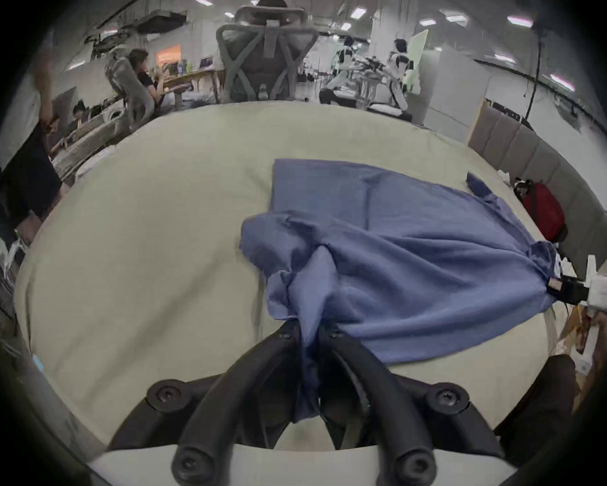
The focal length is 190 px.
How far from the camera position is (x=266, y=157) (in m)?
0.310

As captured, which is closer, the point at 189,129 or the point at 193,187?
the point at 193,187

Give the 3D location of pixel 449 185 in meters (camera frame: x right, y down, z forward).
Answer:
(0.336, -0.133, 0.332)

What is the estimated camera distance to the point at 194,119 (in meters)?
0.548

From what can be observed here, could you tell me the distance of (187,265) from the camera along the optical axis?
0.530ft

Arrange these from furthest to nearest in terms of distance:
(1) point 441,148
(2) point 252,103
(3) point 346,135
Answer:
(2) point 252,103
(1) point 441,148
(3) point 346,135

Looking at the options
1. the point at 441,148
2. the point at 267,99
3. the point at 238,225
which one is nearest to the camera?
the point at 238,225

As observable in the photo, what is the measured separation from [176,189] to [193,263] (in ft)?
0.508

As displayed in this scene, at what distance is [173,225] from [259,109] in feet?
2.134

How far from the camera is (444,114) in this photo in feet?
6.392

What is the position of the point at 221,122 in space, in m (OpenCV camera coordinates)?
(-0.264, -0.384, 0.480)

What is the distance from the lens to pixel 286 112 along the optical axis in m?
0.573

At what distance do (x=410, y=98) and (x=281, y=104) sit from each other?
3400 millimetres

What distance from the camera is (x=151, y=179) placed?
0.261 meters

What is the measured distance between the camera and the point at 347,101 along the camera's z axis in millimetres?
2742

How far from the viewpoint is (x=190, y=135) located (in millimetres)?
411

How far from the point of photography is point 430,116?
208.3cm

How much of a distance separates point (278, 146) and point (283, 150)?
2.5cm

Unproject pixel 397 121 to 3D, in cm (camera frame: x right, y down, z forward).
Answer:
(46.8, -60.9, 72.8)

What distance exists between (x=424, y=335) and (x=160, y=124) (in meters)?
1.094

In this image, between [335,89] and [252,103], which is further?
[335,89]

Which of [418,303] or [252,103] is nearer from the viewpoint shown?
[418,303]

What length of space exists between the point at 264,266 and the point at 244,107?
2.613ft
